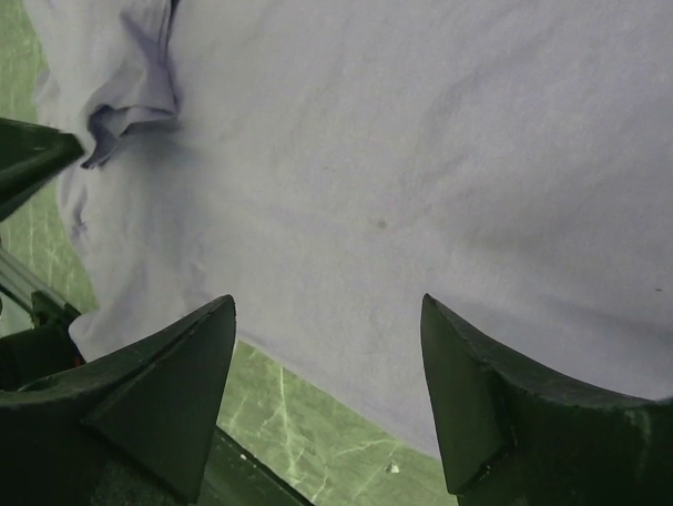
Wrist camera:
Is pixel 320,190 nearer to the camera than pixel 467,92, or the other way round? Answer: pixel 467,92
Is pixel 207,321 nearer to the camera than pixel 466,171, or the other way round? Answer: pixel 207,321
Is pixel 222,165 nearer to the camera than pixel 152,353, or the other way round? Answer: pixel 152,353
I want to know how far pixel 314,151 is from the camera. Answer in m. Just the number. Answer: 0.234
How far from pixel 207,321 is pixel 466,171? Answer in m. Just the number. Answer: 0.124
